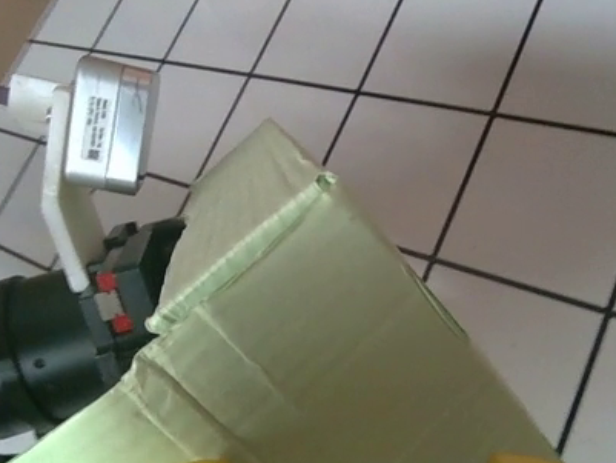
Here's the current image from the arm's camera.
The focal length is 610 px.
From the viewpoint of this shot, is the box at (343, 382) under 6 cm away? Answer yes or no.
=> No.
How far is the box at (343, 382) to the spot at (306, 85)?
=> 38.2 cm.
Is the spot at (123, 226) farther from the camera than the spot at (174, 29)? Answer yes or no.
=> No.
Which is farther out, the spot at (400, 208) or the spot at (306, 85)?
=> The spot at (306, 85).
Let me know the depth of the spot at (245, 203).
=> 11.8 cm.
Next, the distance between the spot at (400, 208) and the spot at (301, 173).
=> 28.0 cm.
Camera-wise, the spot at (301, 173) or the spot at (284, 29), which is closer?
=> The spot at (301, 173).
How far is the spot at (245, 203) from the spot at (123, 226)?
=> 16.3 cm.
